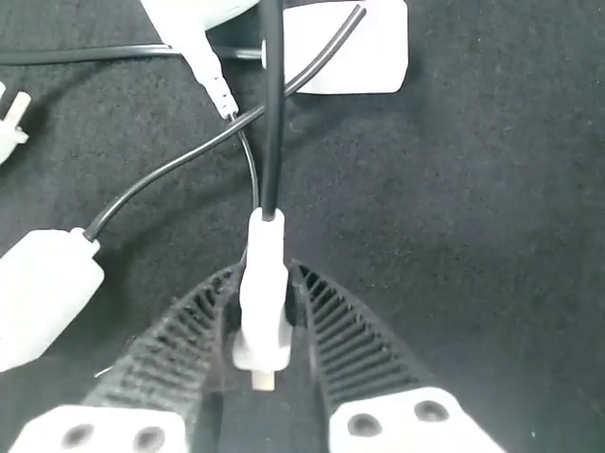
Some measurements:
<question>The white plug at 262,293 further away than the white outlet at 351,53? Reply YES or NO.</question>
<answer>NO</answer>
